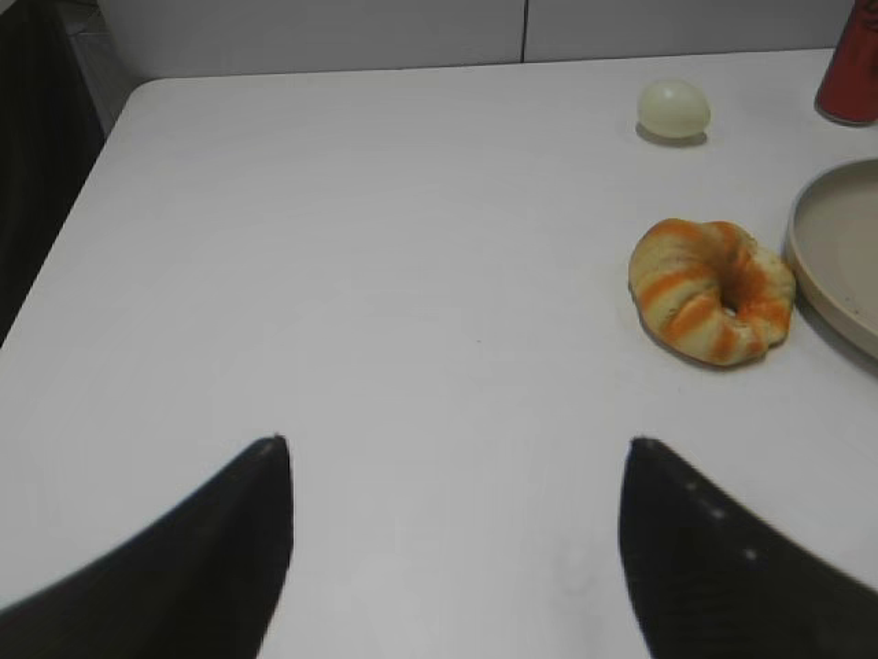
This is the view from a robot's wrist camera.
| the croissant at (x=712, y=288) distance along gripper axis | 0.305 metres. |
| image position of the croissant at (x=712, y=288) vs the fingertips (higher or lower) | Higher. |
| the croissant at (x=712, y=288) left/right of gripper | Right. |
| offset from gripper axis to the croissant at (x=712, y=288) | Right: 0.166 metres / down: 0.064 metres. |
